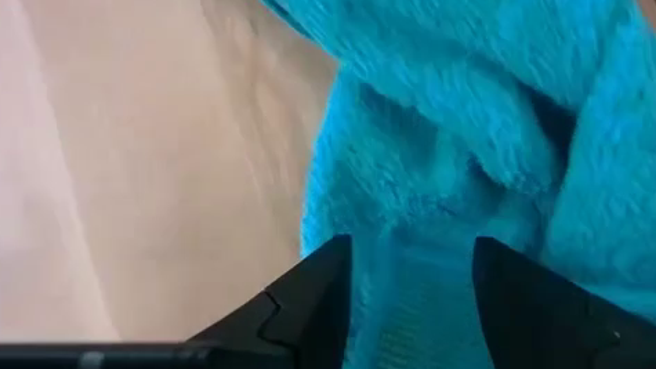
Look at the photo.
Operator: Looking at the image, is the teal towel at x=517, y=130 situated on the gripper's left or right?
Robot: Right.
